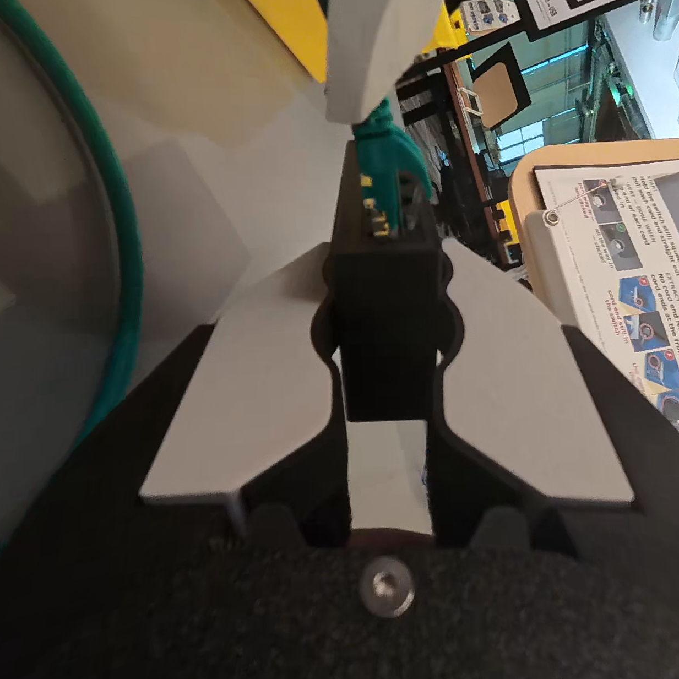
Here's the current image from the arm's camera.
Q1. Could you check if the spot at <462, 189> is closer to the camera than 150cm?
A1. No

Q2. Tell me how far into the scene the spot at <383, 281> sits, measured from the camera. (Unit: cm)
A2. About 9.6cm

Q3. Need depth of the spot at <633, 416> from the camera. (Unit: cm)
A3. About 7.1cm

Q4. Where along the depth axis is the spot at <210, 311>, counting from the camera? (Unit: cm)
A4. About 16.7cm

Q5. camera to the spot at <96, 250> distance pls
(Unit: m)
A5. About 0.130m

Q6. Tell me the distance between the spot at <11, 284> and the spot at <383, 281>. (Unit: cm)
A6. About 8.5cm

